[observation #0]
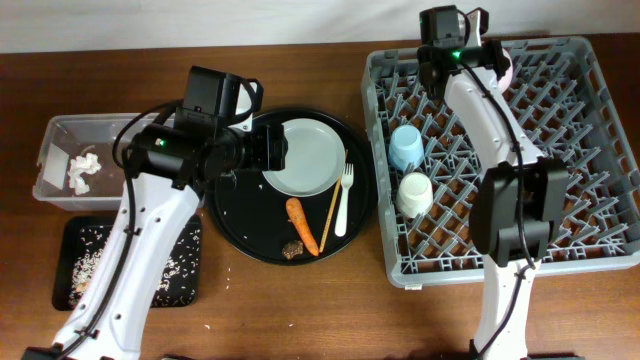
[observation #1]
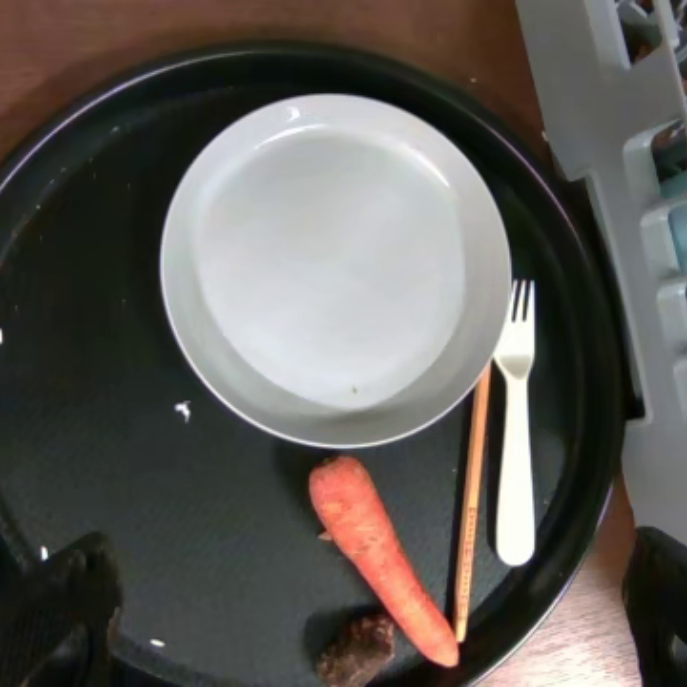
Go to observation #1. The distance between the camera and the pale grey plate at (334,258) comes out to 34.5 cm.
